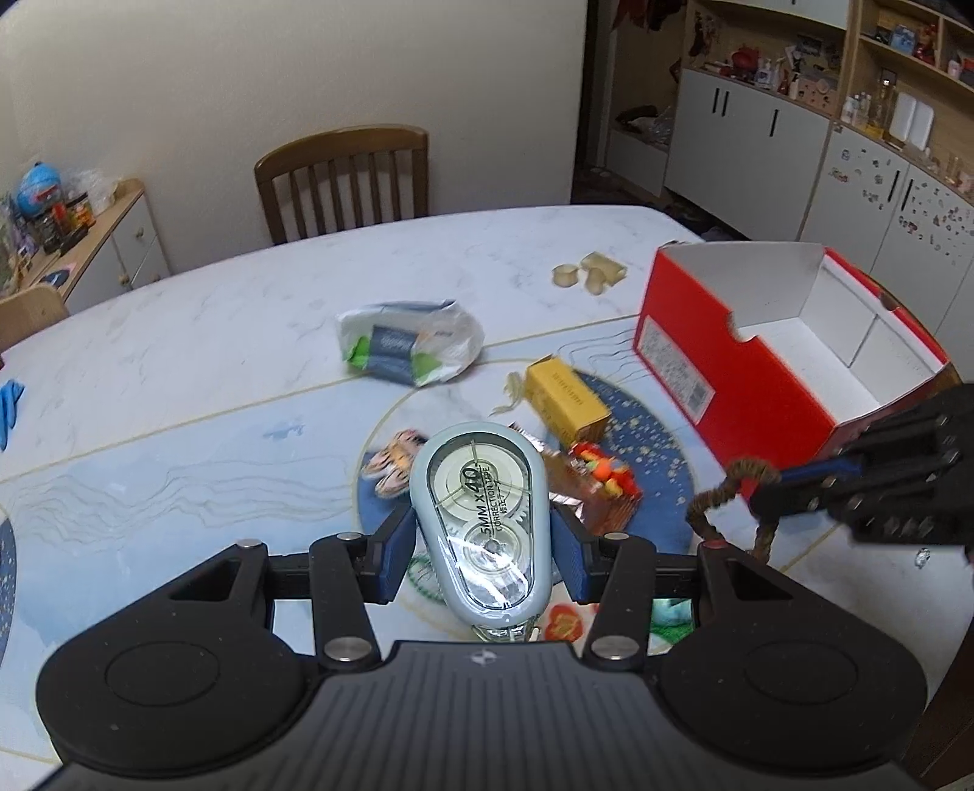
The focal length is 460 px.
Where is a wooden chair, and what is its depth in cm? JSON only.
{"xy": [344, 177], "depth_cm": 108.1}
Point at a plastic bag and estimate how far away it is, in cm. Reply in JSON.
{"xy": [411, 350], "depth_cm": 36.1}
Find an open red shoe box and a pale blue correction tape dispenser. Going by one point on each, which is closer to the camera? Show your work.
Open red shoe box: at (761, 378), depth ≈ 26.6 cm
Pale blue correction tape dispenser: at (484, 524), depth ≈ 14.8 cm
Depths: 14.8 < 26.6
Closer: pale blue correction tape dispenser
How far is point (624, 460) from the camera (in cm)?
33.2
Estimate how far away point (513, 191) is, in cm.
134.9
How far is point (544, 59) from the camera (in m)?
1.044
